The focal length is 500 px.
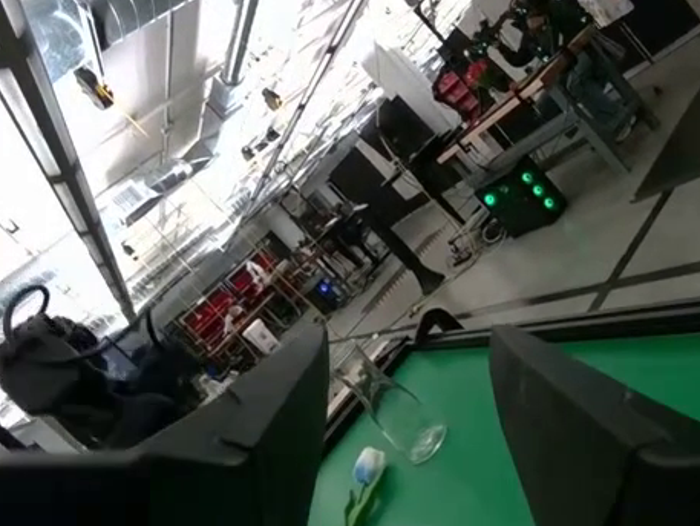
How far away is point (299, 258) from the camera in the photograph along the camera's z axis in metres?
5.65

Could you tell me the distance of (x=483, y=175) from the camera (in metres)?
4.00

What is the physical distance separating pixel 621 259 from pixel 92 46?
10.628ft

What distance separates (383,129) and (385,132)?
0.03m

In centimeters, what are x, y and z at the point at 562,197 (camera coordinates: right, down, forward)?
(164.5, -50.8, 374.6)

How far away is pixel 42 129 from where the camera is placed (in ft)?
8.23

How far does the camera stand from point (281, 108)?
213.94 inches

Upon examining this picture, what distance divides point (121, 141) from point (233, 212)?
1.32 meters

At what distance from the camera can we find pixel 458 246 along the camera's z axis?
467.3 centimetres

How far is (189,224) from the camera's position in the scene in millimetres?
5362

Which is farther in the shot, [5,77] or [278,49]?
[278,49]

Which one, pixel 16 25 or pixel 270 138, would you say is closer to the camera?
pixel 16 25

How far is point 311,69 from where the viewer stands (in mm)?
5413

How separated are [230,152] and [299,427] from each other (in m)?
5.66

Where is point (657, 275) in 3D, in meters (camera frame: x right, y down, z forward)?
(1.322, 0.053, 2.060)

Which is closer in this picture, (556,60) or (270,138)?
(556,60)

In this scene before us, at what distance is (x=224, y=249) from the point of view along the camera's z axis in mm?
5463

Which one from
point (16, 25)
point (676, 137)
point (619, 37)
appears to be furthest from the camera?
point (619, 37)

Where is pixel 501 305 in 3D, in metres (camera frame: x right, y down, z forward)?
(0.965, 0.272, 3.108)

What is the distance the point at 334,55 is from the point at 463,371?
5.30 metres

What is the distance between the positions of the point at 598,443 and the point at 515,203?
389.1 cm

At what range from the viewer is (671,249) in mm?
2133

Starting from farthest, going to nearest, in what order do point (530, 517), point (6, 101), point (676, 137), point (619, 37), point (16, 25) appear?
point (619, 37)
point (676, 137)
point (6, 101)
point (16, 25)
point (530, 517)
